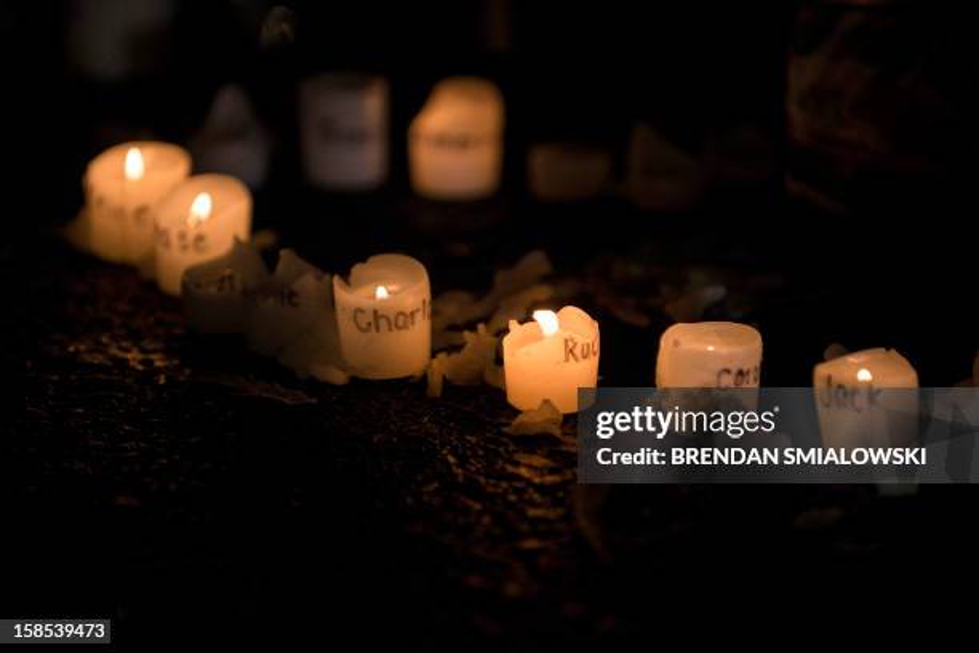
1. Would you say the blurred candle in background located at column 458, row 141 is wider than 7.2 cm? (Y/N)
N
